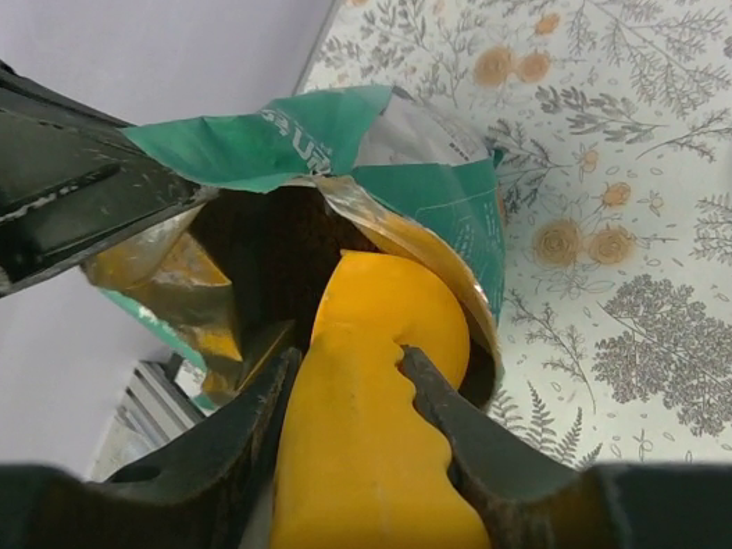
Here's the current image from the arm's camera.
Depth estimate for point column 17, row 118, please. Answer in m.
0.185 metres
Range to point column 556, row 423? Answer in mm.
442 millimetres
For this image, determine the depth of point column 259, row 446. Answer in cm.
8.9 centimetres
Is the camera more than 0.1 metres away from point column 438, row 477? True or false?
false
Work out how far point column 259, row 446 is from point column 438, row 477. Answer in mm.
28 millimetres
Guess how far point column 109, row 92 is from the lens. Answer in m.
0.657 metres
